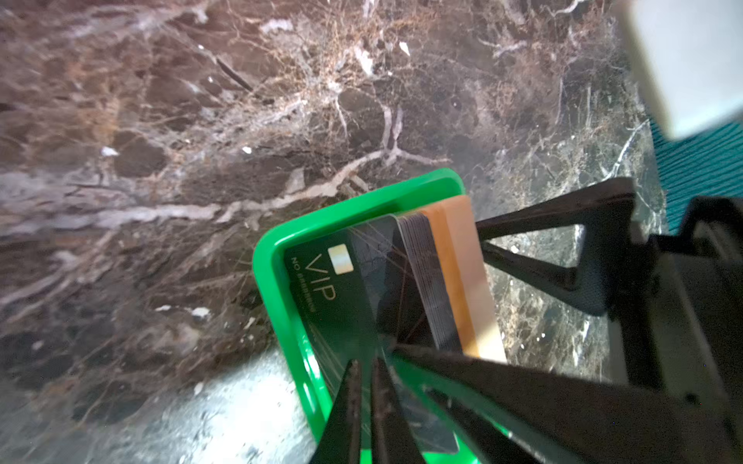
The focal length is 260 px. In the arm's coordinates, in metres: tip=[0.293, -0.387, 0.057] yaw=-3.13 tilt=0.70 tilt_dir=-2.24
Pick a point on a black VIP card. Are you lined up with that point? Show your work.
Black VIP card: at (321, 297)
Spot straight below the gripper: (334, 348)
Error right in the image ≈ -0.005 m
Error up in the image ≈ 0.022 m
Image right, in the arm's axes = (cos(yaw), sin(yaw)) = (cos(-3.13), sin(-3.13)) = (-1.000, -0.012)
Image up, in the arm's axes = (-sin(yaw), cos(yaw)) = (0.012, -1.000)
Move = error right × image right + error up × image up = -0.005 × (-1.000, -0.012) + 0.022 × (0.012, -1.000) = (0.005, -0.022) m
Goal = tip + move = (0.293, -0.387) + (0.005, -0.022) = (0.298, -0.409) m
Distance to move = √(0.005² + (-0.022)²) = 0.023 m
Lined up (within 0.02 m)? 0.023 ≥ 0.02, so no
